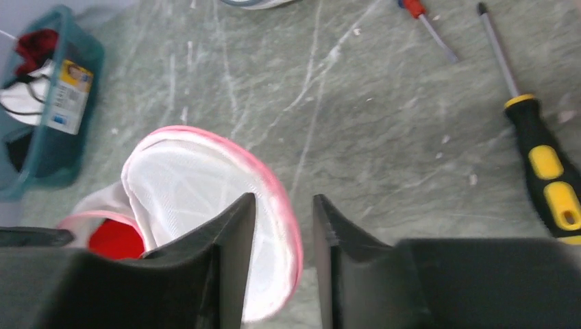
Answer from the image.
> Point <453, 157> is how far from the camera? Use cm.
24.1 cm
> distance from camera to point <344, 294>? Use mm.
61 mm
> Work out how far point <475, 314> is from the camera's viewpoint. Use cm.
2.9 cm
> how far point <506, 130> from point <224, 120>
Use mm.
301 mm
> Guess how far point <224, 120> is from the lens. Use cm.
38.4 cm
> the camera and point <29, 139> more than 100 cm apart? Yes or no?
No
